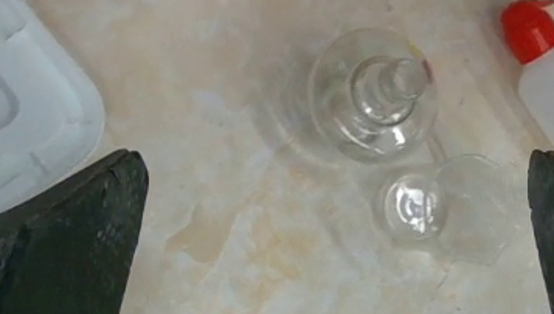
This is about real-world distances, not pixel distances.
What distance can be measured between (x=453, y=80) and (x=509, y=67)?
4.6 centimetres

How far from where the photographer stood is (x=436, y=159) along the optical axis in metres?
0.435

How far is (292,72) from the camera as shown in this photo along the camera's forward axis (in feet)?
1.369

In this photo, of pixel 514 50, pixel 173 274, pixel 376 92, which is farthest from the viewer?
pixel 514 50

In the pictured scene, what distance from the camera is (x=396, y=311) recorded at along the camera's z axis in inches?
16.58

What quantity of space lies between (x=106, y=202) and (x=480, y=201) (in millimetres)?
352

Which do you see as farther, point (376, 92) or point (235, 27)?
point (235, 27)

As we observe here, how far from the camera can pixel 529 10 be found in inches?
16.34

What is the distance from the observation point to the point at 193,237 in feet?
1.299

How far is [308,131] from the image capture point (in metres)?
0.417

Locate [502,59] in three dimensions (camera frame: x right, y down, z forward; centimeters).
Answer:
(15.7, -6.7, 45.3)

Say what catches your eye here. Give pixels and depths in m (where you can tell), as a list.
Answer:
- small clear glass [435,207]
- flask [371,94]: 0.354 m

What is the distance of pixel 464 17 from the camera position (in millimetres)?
449

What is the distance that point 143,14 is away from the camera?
0.399 meters

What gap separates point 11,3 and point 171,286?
17.9cm

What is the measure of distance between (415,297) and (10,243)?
35.7 cm

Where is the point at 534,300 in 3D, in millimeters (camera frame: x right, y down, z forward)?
(171, 95, 444)

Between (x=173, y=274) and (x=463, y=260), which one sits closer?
(x=173, y=274)
